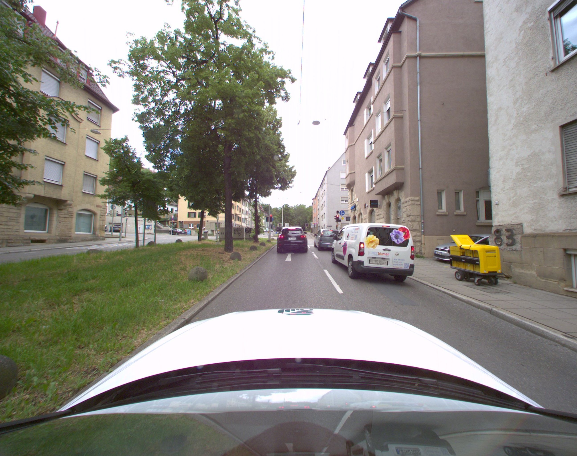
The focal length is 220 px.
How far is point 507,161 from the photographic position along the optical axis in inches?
262

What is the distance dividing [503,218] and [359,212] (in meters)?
15.5

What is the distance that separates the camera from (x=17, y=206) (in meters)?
5.74

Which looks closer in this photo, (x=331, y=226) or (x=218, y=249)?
(x=218, y=249)

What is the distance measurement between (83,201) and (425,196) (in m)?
26.4

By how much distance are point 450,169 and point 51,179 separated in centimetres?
2678

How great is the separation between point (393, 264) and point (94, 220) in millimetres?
25204

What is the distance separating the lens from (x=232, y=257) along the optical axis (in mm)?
9426

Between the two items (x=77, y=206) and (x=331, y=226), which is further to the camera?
(x=331, y=226)

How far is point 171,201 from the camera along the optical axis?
12.0 metres

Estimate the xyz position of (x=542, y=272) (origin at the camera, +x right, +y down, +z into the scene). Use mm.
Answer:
(6521, 1184, 5630)

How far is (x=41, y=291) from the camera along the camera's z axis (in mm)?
4082

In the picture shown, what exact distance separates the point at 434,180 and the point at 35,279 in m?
16.2

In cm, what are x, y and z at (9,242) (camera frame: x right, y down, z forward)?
(-1824, 101, 1390)

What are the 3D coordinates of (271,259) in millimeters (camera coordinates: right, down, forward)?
(-1057, 1612, 10875)

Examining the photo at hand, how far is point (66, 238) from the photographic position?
1724 cm

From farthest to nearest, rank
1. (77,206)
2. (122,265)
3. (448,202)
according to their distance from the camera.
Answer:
(77,206) → (448,202) → (122,265)

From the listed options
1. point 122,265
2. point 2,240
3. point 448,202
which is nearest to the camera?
point 122,265

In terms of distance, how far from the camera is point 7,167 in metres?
5.64

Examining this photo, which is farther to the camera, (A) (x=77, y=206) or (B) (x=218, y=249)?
(A) (x=77, y=206)

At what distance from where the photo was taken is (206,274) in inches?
226

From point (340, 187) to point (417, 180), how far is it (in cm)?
3392

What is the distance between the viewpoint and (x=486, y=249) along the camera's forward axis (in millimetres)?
6217
